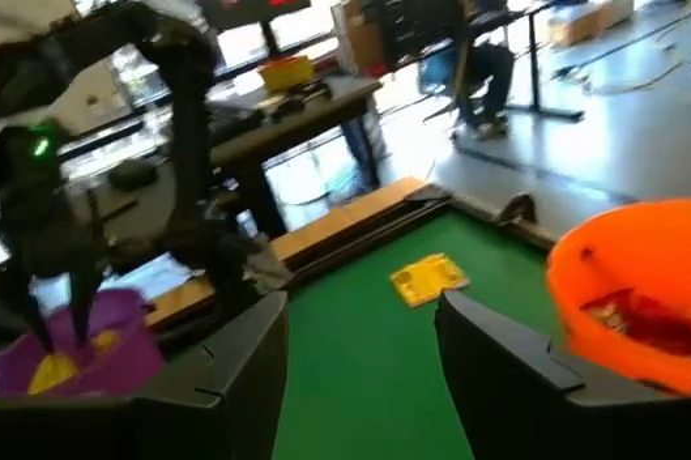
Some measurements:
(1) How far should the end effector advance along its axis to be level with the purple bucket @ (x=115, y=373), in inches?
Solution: Close to 9.6 inches.
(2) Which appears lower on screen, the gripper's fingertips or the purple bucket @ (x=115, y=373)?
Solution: In the frame, the purple bucket @ (x=115, y=373) appears lower than the gripper's fingertips.
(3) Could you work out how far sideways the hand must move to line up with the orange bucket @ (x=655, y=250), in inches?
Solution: My estimate is 10.3 inches right.
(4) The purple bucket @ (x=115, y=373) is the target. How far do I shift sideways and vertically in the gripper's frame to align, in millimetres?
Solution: Move the gripper 218 millimetres left and 216 millimetres down.
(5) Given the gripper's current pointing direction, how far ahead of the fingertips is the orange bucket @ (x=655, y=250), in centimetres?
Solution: Estimated 22.6 centimetres.
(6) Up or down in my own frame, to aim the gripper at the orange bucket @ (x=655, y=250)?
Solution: For pointing at the orange bucket @ (x=655, y=250), the required vertical shift in the gripper's frame is down.
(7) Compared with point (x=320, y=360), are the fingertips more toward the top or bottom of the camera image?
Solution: The fingertips are closer to the top edge than point (x=320, y=360).
